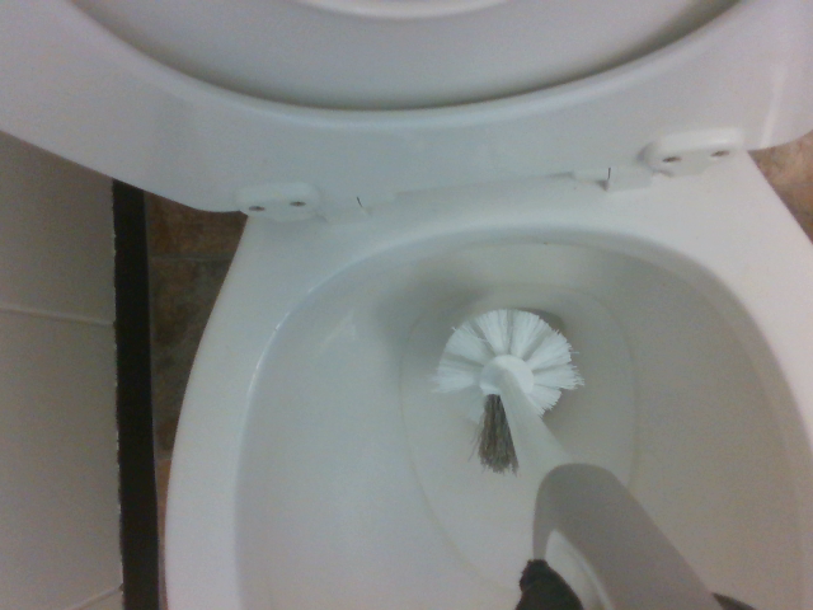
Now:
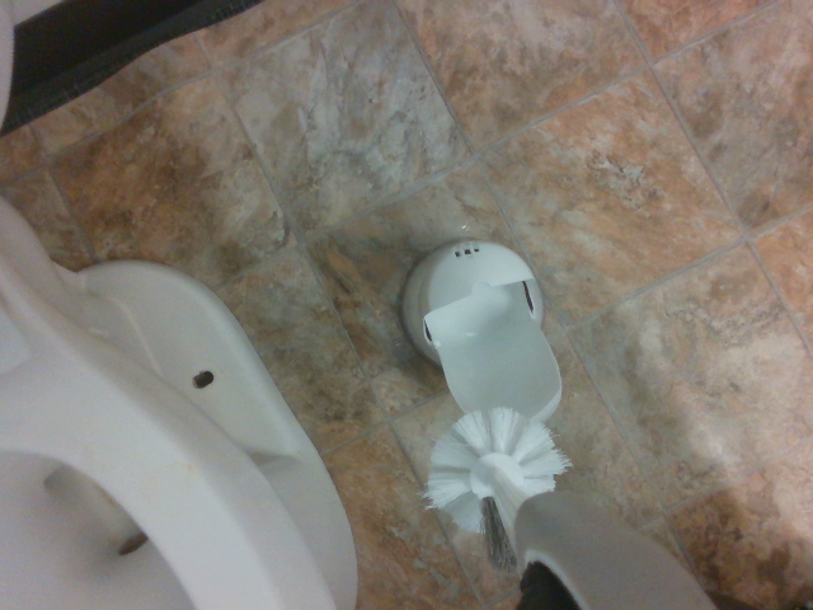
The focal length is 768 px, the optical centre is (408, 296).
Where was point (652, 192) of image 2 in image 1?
out of view
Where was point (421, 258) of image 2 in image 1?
out of view
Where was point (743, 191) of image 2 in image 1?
out of view
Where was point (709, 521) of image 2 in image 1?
out of view
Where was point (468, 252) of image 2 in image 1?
out of view
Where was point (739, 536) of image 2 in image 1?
out of view
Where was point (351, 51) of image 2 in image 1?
out of view
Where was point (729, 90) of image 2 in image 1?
out of view
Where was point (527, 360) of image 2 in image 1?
out of view
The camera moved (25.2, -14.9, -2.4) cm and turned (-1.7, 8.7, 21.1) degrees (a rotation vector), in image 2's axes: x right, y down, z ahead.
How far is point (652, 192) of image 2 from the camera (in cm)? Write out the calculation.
In image 1: out of view, so can't triangulate
Estimated depth: about 76.7 cm
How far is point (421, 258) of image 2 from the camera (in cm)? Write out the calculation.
In image 1: out of view, so can't triangulate
Estimated depth: about 77.3 cm
